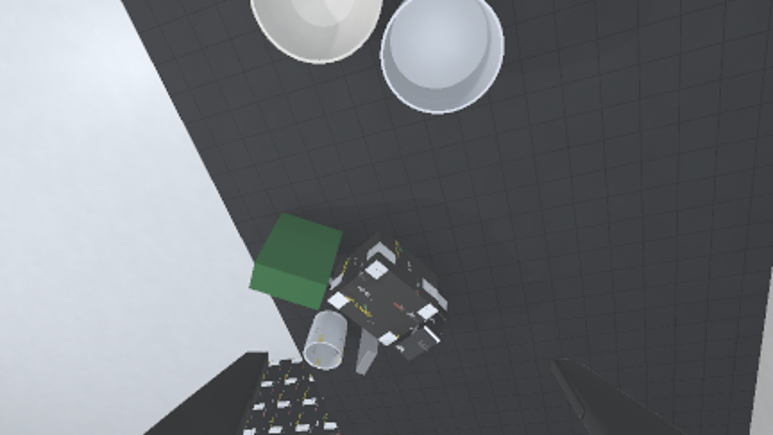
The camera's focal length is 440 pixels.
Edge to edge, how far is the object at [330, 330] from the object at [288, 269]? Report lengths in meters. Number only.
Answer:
0.101
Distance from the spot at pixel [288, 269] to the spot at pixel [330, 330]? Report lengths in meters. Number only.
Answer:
0.168
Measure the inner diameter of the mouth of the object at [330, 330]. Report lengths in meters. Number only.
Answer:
0.048
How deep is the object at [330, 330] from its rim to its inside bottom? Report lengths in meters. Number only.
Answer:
0.058
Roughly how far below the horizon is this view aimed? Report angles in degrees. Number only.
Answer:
59
